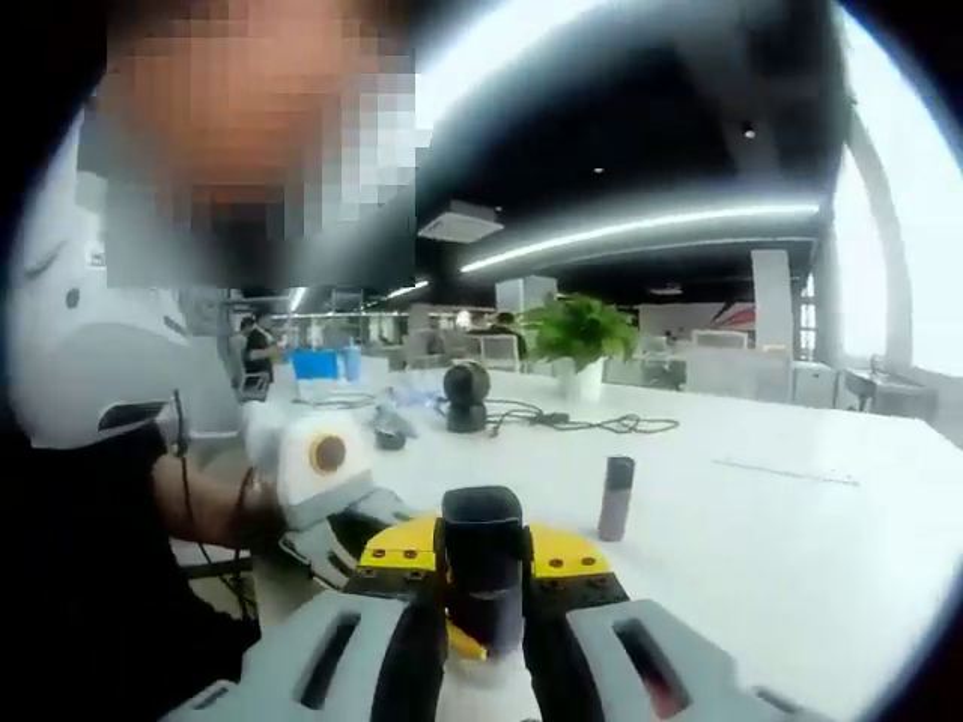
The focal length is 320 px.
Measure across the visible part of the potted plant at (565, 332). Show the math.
Real size ≈ 26.4 cm
Opposite edges: (534, 309), (604, 362)
Size in pixels = √((604 − 534)² + (362 − 309)²) = 88 px
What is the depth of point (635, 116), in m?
1.708
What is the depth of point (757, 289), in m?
3.170
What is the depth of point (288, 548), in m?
0.140
